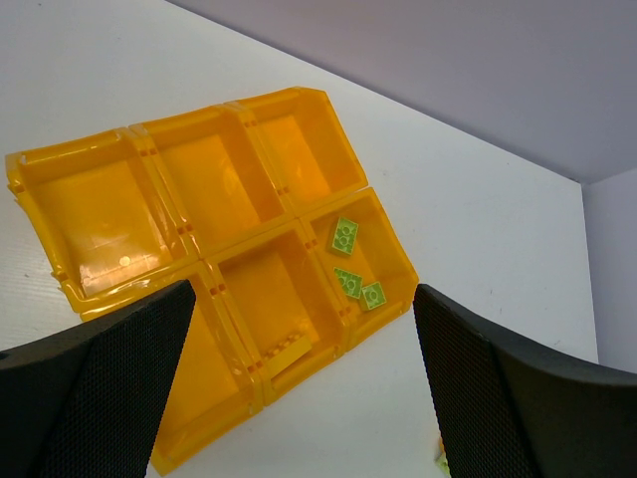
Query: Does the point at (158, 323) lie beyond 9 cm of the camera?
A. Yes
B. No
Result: A
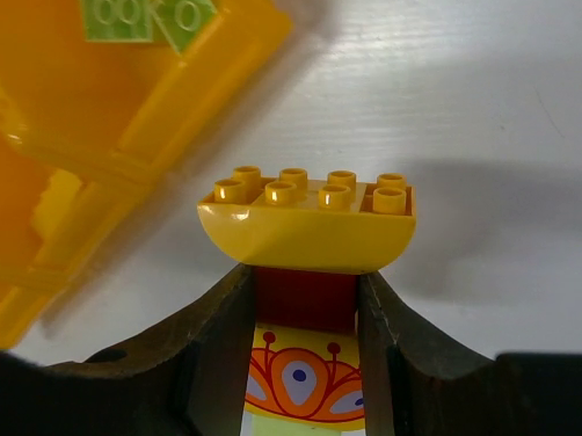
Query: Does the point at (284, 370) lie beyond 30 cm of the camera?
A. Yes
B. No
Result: B
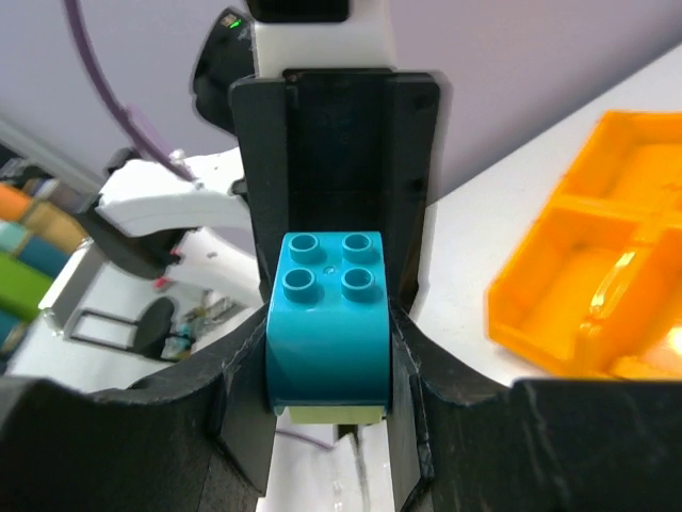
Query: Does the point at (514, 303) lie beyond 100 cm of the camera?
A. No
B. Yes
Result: A
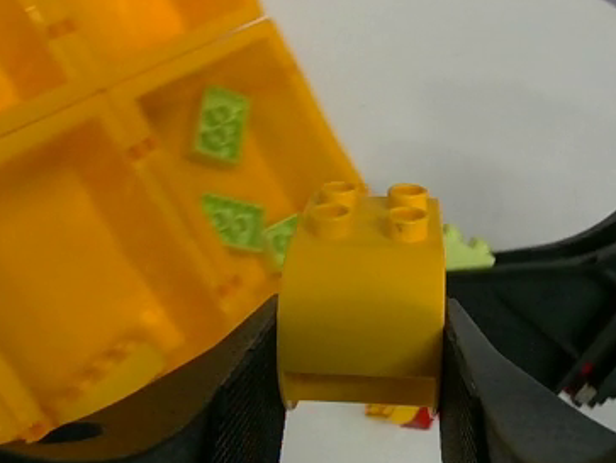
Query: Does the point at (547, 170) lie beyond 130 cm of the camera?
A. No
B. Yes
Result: A
